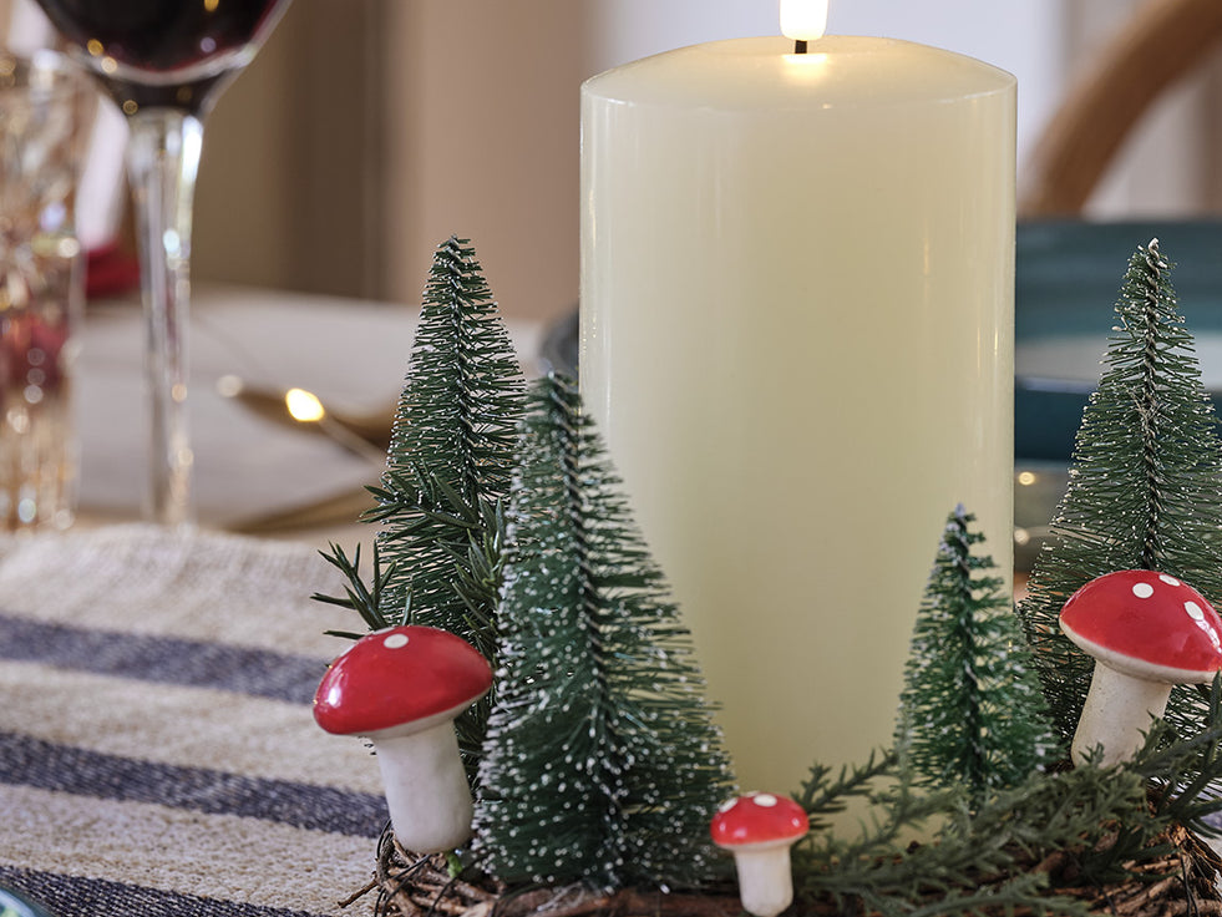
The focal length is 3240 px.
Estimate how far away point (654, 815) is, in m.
0.543
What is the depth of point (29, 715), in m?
0.760
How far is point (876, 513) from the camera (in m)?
0.557
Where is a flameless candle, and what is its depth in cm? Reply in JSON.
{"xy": [804, 354], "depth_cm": 55.2}
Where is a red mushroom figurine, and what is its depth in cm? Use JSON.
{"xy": [410, 724], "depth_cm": 54.2}
